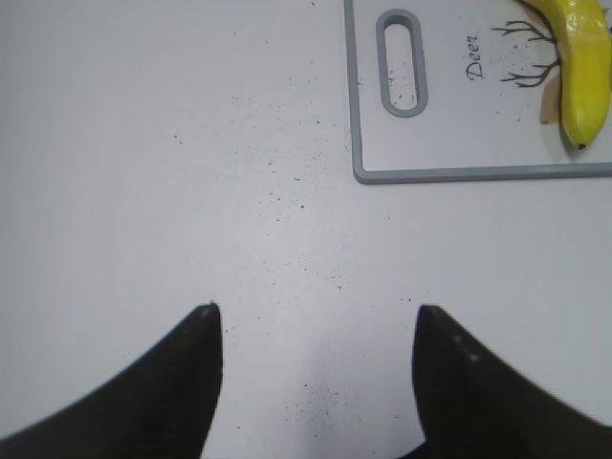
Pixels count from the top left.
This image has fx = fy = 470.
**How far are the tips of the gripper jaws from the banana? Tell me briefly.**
I'd put it at 15.7 in.

